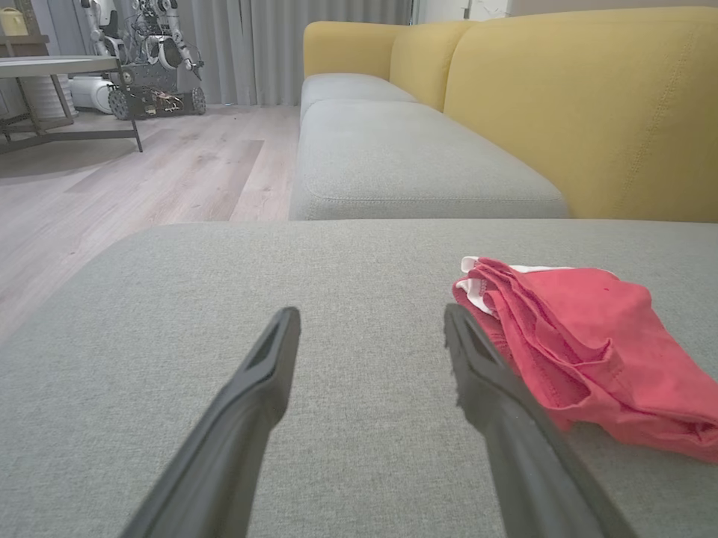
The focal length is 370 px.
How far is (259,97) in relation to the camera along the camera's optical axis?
3.539m

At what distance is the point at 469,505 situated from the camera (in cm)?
19.2

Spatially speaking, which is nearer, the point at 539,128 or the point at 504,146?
the point at 539,128

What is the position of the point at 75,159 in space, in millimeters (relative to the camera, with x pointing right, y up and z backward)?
(-1469, 570, -1914)

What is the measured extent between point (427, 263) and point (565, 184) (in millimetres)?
606

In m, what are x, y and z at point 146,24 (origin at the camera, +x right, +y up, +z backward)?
(-1.611, 1.866, -2.814)

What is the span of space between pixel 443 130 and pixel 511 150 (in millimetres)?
202

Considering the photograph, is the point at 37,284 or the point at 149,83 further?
the point at 149,83

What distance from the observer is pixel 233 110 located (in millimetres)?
3229

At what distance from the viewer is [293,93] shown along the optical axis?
356.4 centimetres

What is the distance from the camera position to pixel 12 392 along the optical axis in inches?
9.95

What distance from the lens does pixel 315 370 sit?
0.862ft

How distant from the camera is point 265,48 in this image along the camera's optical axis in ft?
10.981

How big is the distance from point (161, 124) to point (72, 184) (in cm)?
128.7

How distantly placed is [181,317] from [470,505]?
260 mm

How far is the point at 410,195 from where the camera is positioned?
2.250 ft

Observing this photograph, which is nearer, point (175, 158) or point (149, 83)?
point (175, 158)
